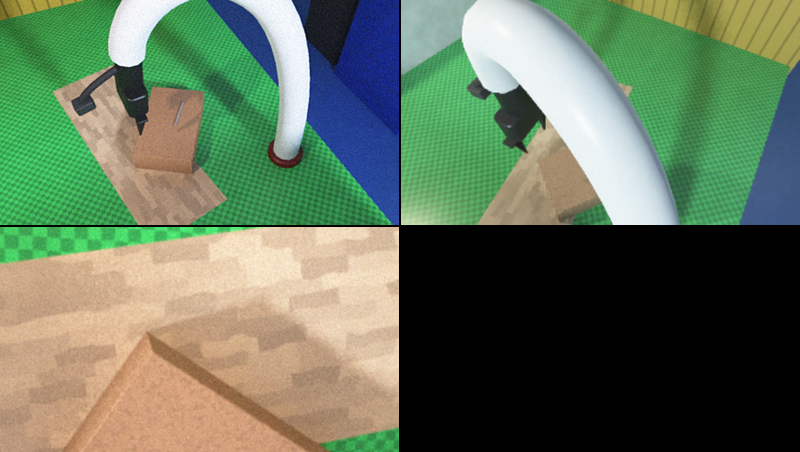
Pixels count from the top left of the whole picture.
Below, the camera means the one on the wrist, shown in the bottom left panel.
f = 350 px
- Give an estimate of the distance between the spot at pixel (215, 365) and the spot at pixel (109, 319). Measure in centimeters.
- 10.1 cm
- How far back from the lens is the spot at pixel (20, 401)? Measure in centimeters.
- 28.7 cm
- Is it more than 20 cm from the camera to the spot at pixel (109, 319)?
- yes
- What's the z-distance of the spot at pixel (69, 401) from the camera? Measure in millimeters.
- 296 mm
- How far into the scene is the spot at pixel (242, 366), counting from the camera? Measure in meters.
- 0.322 m
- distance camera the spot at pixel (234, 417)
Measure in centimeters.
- 26.3 cm
